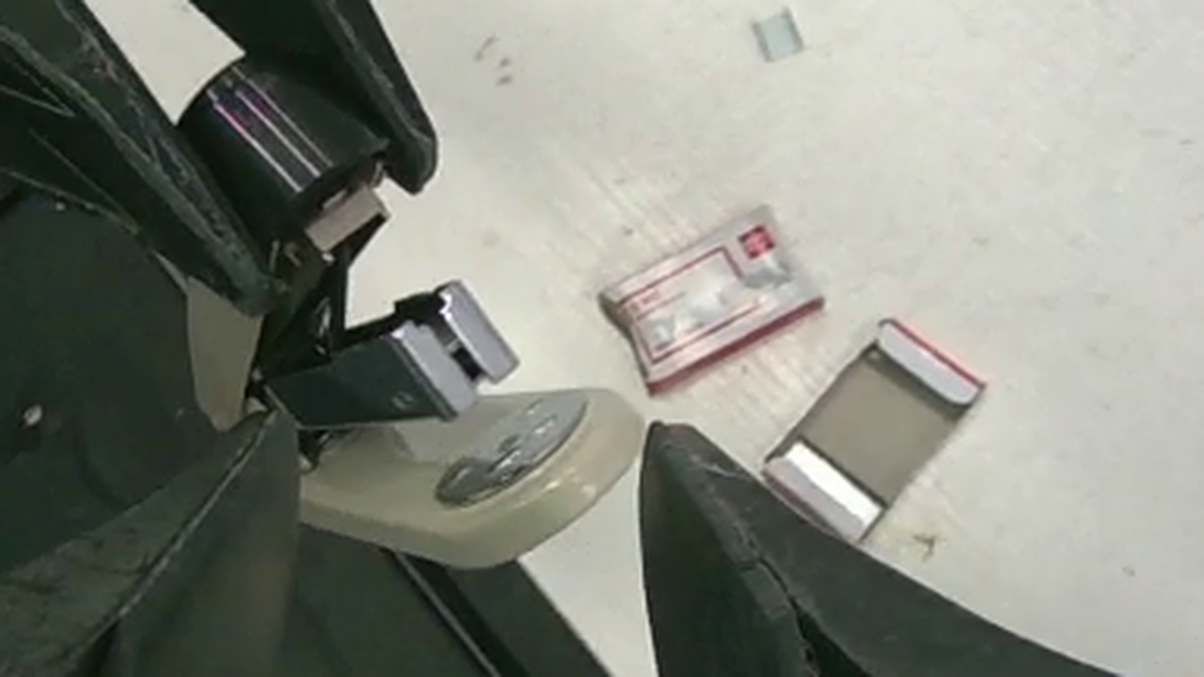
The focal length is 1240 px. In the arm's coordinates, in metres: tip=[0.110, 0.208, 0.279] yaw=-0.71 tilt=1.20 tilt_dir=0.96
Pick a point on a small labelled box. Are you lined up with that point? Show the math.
Small labelled box: pixel (895, 405)
Where the gripper would land if lowered vertically: (524, 483)
Gap right in the picture ≈ 0.073 m
Gap up in the picture ≈ 0.060 m
Picture right, in the arm's axes = (cos(yaw), sin(yaw)) = (cos(-0.71), sin(-0.71)) = (0.758, -0.652)
Picture up, in the arm's axes = (-sin(yaw), cos(yaw)) = (0.652, 0.758)
Move = gap right · picture right + gap up · picture up = 0.073 · (0.758, -0.652) + 0.060 · (0.652, 0.758) = (0.094, -0.002) m
Goal = tip + move = (0.110, 0.208) + (0.094, -0.002) = (0.204, 0.206) m
Length of the move = √(0.094² + (-0.002)²) = 0.094 m
Lined up (within 0.02 m)? 0.094 ≥ 0.02, so no
